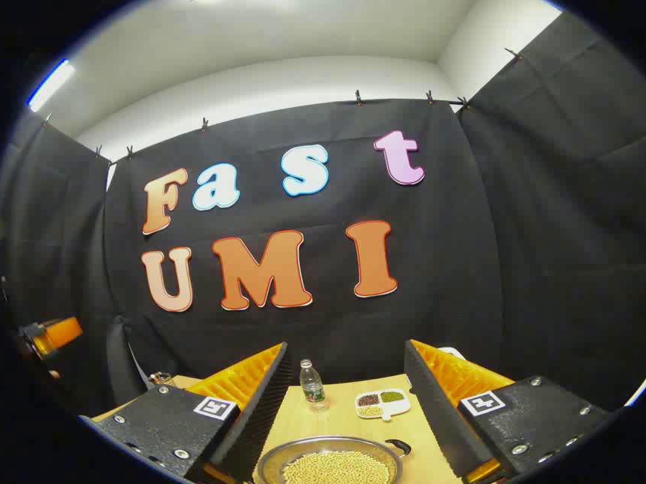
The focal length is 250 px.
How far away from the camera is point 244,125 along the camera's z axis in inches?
40.16

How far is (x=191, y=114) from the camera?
121.3cm

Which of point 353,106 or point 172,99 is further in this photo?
point 172,99

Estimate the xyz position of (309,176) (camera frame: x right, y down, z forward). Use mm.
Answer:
(-60, -305, 960)

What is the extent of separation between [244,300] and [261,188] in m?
0.500

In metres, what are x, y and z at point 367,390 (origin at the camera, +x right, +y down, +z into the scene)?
(0.132, 0.562, 0.652)

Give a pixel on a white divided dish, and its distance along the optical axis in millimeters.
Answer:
(382, 403), 538 millimeters

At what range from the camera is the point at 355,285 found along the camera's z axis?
2.799 feet

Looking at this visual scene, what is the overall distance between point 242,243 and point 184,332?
50.7 cm

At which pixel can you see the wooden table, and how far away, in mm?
(342, 418), 506 mm

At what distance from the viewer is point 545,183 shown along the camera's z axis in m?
0.576

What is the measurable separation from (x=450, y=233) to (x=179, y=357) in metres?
1.299

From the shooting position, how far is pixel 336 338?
817mm

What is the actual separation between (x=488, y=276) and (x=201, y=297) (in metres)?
1.158

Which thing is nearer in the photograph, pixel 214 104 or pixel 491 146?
pixel 491 146

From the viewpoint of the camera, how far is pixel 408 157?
37.90 inches

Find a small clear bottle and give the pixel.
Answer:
[311,381]

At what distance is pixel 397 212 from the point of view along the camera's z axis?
907 millimetres

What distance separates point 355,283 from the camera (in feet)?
2.806

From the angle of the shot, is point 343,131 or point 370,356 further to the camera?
point 343,131
